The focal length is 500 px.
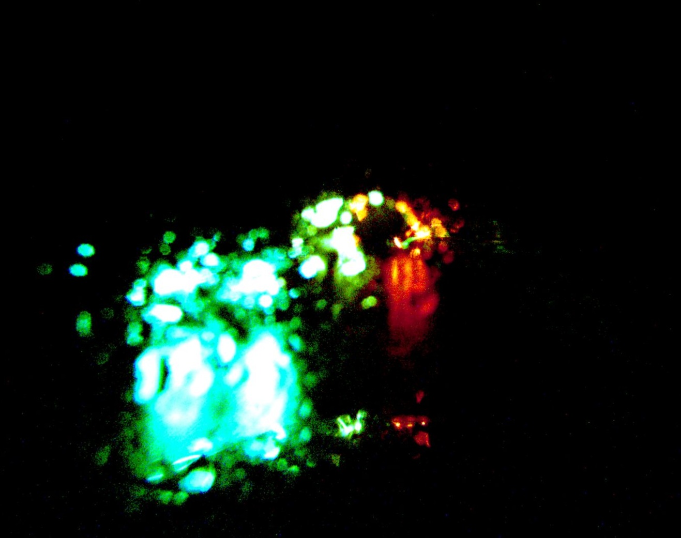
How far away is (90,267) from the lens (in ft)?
39.6

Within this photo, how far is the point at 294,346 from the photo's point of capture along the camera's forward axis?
6.82 metres

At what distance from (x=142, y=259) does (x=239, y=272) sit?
18.0 feet

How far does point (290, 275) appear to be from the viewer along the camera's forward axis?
33.4 feet

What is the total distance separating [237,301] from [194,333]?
1.93 m

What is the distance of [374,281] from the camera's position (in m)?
13.5

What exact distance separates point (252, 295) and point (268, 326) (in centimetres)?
185

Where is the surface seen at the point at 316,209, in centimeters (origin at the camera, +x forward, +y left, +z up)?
(8155, 385, 937)

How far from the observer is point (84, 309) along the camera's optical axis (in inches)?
409

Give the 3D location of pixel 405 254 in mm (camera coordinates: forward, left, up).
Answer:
(25736, -3281, 707)

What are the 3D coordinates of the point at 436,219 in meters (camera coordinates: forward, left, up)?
(54.26, -10.42, 5.26)

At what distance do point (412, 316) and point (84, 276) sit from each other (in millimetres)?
7465

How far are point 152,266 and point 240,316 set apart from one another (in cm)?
587

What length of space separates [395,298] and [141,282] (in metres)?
7.23

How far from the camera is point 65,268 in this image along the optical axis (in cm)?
1130

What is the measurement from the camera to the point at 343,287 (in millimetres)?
12830

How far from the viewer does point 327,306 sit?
9.72 m

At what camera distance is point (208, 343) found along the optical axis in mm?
9858
